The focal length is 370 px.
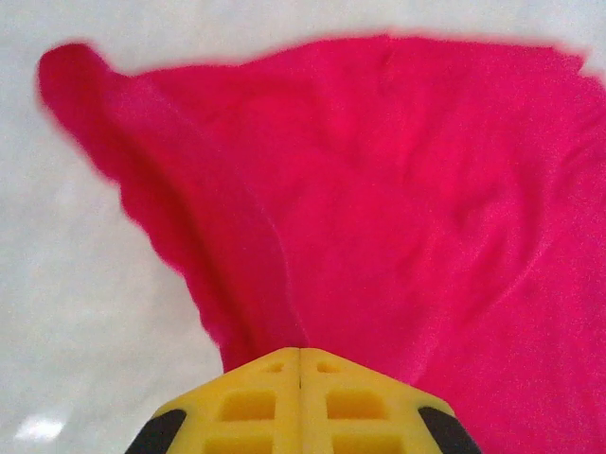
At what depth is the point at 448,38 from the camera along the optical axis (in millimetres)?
218

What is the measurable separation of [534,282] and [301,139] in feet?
0.588

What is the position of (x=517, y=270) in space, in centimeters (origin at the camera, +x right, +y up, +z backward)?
(13.9, -2.7, -23.4)

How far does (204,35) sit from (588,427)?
35.6cm

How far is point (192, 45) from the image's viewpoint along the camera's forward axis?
18.7 centimetres

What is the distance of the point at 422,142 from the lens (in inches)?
8.53

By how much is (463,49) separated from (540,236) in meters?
0.127

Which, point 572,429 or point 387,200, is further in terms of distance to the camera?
point 572,429

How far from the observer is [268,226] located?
0.619 ft

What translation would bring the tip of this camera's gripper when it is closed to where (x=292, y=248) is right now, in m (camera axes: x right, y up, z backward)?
(-0.004, 0.025, -0.105)

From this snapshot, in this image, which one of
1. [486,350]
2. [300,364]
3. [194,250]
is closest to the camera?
[300,364]

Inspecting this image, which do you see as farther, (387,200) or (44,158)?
(387,200)

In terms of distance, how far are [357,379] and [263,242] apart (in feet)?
0.383

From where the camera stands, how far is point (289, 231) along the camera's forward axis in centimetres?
19.7

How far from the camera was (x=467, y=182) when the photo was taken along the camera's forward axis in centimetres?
22.5

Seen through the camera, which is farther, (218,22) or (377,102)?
(377,102)

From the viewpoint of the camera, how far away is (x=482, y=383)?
9.30 inches

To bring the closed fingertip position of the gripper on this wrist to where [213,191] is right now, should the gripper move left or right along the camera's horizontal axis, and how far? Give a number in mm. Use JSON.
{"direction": "left", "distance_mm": 40}

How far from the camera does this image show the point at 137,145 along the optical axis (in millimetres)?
166

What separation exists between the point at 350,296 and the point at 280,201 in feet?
0.216

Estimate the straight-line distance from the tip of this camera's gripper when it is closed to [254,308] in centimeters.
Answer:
8.3

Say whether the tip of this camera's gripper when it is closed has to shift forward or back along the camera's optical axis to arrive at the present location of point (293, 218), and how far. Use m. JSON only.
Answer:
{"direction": "forward", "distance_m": 0.105}

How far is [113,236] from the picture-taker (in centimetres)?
18.6

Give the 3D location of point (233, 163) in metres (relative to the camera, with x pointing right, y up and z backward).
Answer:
(-0.032, 0.033, -0.186)

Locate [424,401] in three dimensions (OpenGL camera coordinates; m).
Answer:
(0.022, -0.030, -0.064)

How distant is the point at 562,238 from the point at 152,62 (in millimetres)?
271

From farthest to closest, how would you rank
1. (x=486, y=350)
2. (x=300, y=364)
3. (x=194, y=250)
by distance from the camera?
(x=486, y=350) > (x=194, y=250) > (x=300, y=364)
